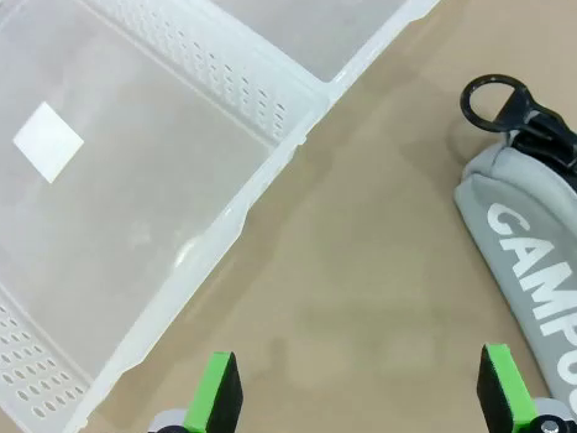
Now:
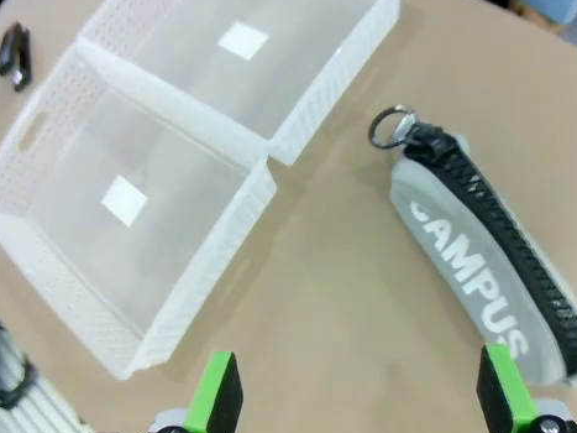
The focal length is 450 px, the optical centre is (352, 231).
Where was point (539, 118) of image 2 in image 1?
out of view
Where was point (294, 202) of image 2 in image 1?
[317, 178]
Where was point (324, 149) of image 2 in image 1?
[364, 109]
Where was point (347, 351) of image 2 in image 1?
[379, 398]
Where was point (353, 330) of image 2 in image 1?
[389, 370]
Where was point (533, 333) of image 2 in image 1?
out of view
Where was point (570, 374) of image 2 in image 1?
out of view
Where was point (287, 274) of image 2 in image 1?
[299, 284]
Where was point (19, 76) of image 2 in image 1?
out of view
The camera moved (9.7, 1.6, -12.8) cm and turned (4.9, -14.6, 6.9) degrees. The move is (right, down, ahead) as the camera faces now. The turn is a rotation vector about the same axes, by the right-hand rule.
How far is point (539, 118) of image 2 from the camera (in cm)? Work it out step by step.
In image 1: out of view, so can't triangulate
Depth ≈ 38.8 cm
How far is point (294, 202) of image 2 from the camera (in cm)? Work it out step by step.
In image 1: (317, 178)
Lens distortion: small
Without the rotation = (317, 178) rotated by (-4.9, 14.6, -6.9) degrees = (428, 214)
Disparity in x = 428 - 294 = 134 px
Pixels from centre = 428 - 352 = 76 px
Depth = (focal length * move right - pixels from centre * move ahead) / disparity = (450 * 9.7 - 76 * (-12.8)) / 134 = (4365 - (-972.8)) / 134 = 5337.8 / 134 = 39.8 cm
